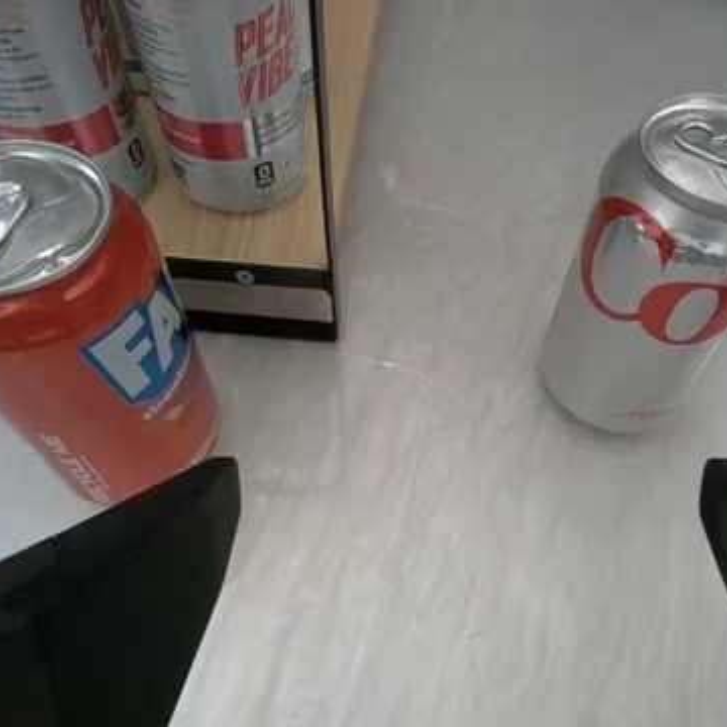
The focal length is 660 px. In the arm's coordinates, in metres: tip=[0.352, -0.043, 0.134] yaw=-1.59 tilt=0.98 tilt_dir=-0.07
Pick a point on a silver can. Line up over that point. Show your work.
Silver can: at (711, 178)
Going straight down, the gripper lands at: (403, 669)
Error right in the image ≈ 0.079 m
Error up in the image ≈ 0.107 m
Image right, in the arm's axes = (cos(yaw), sin(yaw)) = (cos(-1.59), sin(-1.59)) = (-0.019, -1.000)
Image up, in the arm's axes = (-sin(yaw), cos(yaw)) = (1.000, -0.019)
Move = error right · image right + error up · image up = 0.079 · (-0.019, -1.000) + 0.107 · (1.000, -0.019) = (0.105, -0.081) m
Goal = tip + move = (0.352, -0.043) + (0.105, -0.081) = (0.457, -0.124) m
Length of the move = √(0.105² + (-0.081)²) = 0.133 m
Lined up already (within 0.02 m)? 0.133 ≥ 0.02, so no
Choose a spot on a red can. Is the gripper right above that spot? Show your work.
Red can: at (33, 283)
Going straight down, the gripper lands at: (403, 669)
Error right in the image ≈ -0.096 m
Error up in the image ≈ 0.057 m
Image right, in the arm's axes = (cos(yaw), sin(yaw)) = (cos(-1.59), sin(-1.59)) = (-0.019, -1.000)
Image up, in the arm's axes = (-sin(yaw), cos(yaw)) = (1.000, -0.019)
Move = error right · image right + error up · image up = -0.096 · (-0.019, -1.000) + 0.057 · (1.000, -0.019) = (0.059, 0.095) m
Goal = tip + move = (0.352, -0.043) + (0.059, 0.095) = (0.411, 0.052) m
Length of the move = √(0.059² + 0.095²) = 0.112 m
Lined up (within 0.02 m)? 0.112 ≥ 0.02, so no
